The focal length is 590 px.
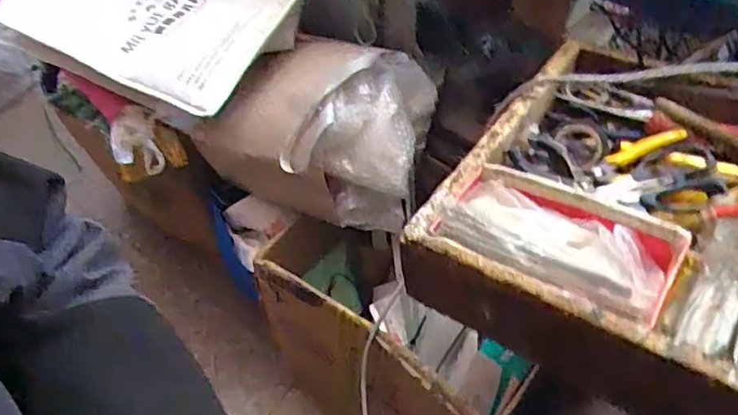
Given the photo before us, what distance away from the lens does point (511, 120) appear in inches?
26.48

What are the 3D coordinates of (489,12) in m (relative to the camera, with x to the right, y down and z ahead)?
(0.205, -0.330, 0.995)

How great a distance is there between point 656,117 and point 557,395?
464 mm

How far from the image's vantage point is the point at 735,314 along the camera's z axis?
1.591 ft

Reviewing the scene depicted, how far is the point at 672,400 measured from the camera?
0.513 metres

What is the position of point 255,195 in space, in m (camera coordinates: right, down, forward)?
(-0.201, -0.021, 1.037)

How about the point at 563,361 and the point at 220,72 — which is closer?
the point at 563,361

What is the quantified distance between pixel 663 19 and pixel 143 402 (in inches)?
29.81

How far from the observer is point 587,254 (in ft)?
1.805

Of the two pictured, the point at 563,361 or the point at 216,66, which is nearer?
the point at 563,361

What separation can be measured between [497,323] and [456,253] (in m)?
0.088

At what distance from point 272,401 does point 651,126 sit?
0.903 metres

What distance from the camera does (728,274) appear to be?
0.508 metres

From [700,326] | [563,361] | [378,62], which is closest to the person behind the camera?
[700,326]

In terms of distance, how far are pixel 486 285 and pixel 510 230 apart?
6.0cm

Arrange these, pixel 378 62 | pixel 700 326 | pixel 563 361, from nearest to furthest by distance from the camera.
pixel 700 326 → pixel 563 361 → pixel 378 62

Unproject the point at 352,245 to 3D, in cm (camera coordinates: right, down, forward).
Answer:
(-3.0, 6.8, 105.0)

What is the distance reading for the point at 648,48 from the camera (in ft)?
2.478

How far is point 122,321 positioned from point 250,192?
26.78 inches

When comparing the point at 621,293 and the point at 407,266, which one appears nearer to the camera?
the point at 621,293

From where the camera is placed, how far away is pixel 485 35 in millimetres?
1051

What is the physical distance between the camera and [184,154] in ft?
3.377

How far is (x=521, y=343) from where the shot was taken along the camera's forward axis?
0.578 meters
